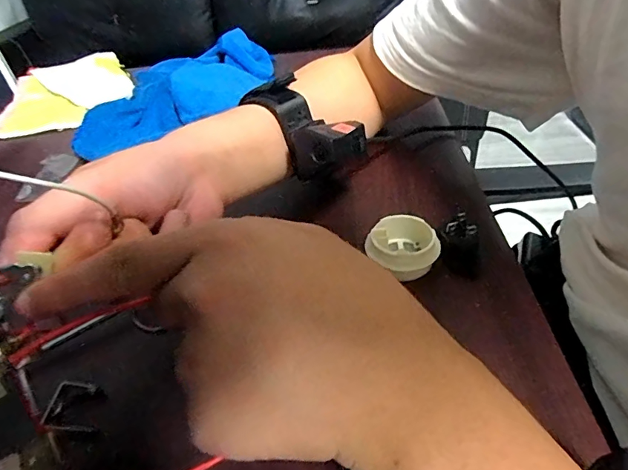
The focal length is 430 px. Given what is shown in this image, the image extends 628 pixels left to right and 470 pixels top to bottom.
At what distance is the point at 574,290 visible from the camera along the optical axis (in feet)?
0.951

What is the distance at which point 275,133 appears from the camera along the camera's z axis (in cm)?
28.3

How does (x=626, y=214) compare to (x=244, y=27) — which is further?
(x=244, y=27)

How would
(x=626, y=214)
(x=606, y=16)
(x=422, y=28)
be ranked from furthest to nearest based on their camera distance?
(x=422, y=28) → (x=626, y=214) → (x=606, y=16)

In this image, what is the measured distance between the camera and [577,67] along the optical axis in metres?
0.240

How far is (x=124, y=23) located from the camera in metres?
1.786

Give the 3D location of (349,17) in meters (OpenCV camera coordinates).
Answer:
(0.149, -0.920, 1.797)

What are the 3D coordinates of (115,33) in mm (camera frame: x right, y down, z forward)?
(-842, -854, 1805)

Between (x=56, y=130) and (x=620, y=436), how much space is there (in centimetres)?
62.5

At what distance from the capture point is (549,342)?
0.785ft

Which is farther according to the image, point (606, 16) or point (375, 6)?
point (375, 6)

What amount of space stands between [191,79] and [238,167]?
1.010 feet

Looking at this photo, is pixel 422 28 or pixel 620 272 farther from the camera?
pixel 422 28

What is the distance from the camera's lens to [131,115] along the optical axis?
0.472 m

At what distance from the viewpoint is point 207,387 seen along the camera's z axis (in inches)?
4.93

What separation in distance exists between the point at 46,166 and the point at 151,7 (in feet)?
5.226

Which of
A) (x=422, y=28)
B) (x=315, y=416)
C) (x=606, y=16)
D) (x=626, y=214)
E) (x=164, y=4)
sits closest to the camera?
(x=315, y=416)

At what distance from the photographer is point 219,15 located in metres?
1.793

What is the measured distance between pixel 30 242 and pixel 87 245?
19 millimetres

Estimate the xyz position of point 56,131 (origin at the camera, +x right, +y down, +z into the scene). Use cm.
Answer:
(-31.4, -12.7, 52.0)

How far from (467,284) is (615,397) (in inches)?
4.85

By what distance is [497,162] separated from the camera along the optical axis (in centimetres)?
57.9

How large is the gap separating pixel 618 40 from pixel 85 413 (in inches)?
12.51
